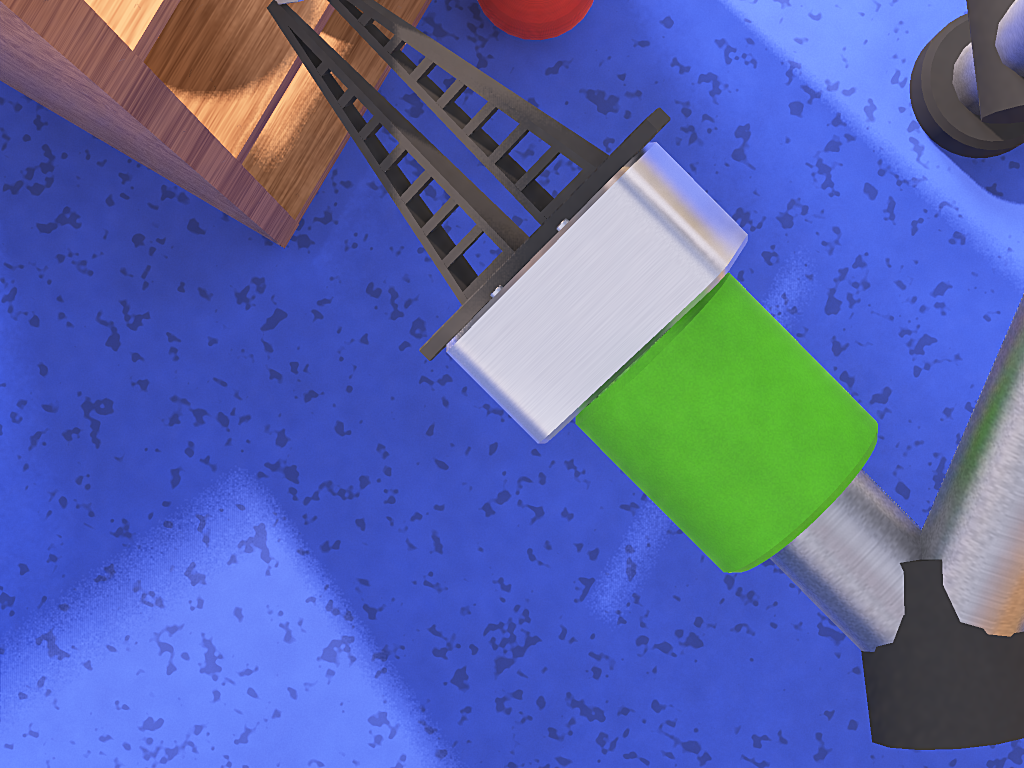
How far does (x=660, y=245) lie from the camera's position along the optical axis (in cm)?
55.6

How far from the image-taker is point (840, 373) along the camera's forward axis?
3.131ft

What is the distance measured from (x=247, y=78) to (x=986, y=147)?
41.4cm

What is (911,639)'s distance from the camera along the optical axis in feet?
1.902

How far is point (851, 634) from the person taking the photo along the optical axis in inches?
23.49

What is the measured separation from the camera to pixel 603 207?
0.557m

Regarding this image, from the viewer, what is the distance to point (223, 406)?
953mm

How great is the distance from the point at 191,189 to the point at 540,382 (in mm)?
376

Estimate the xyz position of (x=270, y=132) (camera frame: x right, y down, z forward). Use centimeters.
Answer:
(-13.2, -13.8, 94.3)

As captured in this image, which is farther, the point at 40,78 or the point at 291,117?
the point at 291,117

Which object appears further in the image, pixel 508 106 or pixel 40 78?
pixel 40 78

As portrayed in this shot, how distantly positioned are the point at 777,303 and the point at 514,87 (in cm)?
19.0

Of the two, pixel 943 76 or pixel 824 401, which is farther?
pixel 943 76

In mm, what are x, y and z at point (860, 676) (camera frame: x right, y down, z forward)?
(192, 161, 949)

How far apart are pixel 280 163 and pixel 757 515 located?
0.459m

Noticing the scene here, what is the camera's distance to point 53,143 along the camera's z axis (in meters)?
0.958

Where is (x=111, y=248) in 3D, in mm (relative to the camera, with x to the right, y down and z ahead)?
(-223, -75, 956)

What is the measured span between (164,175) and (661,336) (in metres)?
0.441

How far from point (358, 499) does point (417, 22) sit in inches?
10.52

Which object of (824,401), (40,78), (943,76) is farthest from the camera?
(943,76)

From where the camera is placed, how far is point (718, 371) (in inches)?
22.15

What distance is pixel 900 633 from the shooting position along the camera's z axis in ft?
1.910

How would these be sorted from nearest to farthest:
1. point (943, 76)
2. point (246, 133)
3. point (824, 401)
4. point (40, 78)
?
point (824, 401) < point (40, 78) < point (246, 133) < point (943, 76)
